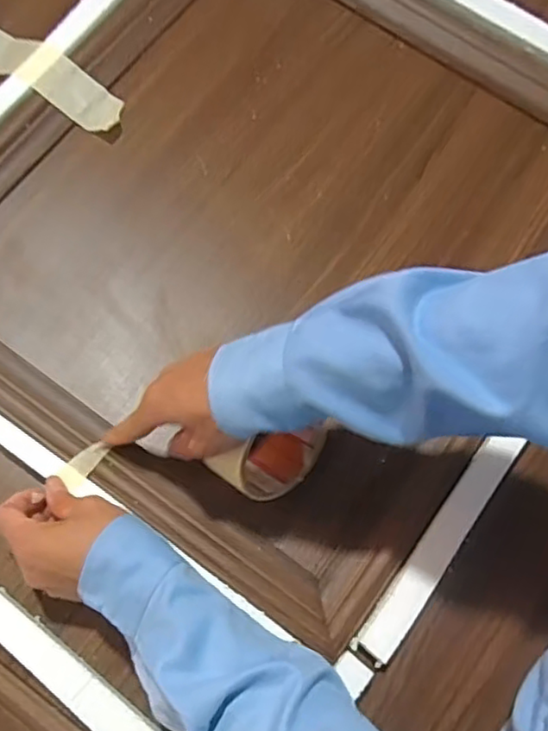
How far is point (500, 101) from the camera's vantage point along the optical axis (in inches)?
27.72

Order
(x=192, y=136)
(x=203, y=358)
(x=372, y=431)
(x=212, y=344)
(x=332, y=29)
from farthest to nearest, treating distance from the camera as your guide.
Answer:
(x=332, y=29) → (x=192, y=136) → (x=212, y=344) → (x=203, y=358) → (x=372, y=431)

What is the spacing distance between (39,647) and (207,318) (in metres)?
0.310

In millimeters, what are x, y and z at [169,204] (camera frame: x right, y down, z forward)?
(-101, -146, 617)

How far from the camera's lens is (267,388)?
0.403 meters

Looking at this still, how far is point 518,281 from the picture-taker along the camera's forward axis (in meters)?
0.362

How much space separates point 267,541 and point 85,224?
33.3 cm

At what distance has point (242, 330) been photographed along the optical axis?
593 mm

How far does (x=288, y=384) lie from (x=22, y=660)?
11.53 inches

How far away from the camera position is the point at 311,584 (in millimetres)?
511

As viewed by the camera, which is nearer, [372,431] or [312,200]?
[372,431]

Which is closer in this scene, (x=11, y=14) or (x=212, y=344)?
(x=212, y=344)

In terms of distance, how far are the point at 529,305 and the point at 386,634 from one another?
0.282 meters

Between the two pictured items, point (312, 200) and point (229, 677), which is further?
point (312, 200)

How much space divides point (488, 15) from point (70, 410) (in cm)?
57.4

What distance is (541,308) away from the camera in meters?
0.347

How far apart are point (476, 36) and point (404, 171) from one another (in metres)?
0.175

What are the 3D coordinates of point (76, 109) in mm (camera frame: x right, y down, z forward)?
(-195, -244, 639)

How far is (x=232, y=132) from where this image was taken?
0.665 metres

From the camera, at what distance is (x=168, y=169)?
0.635 meters

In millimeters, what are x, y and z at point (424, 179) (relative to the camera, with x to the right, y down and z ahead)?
(137, -172, 663)

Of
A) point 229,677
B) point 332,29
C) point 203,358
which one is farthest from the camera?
point 332,29

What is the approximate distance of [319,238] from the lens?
2.066 feet
